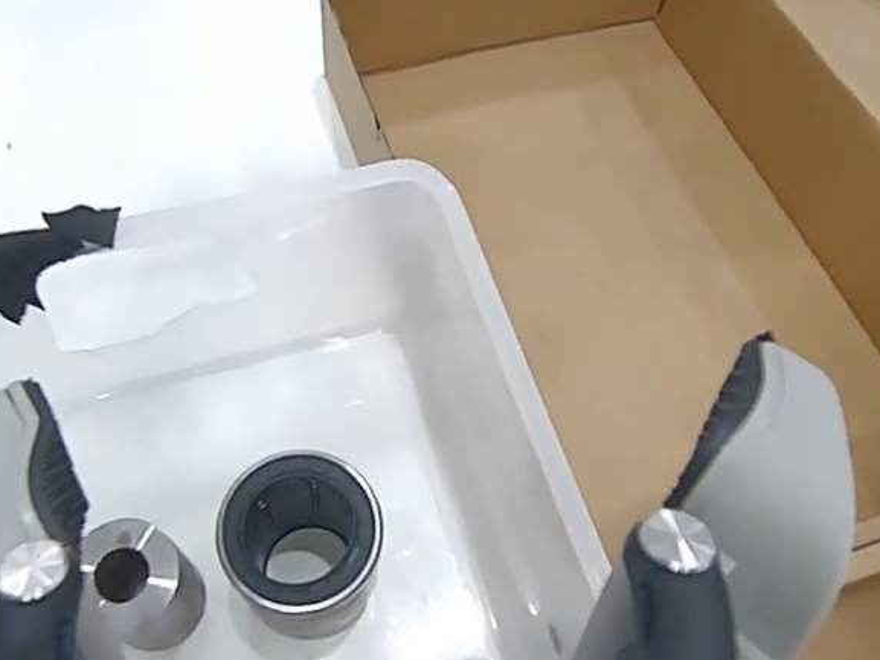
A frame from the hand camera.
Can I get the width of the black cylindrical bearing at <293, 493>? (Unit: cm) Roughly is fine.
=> 5 cm
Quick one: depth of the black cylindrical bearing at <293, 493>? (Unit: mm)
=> 243 mm
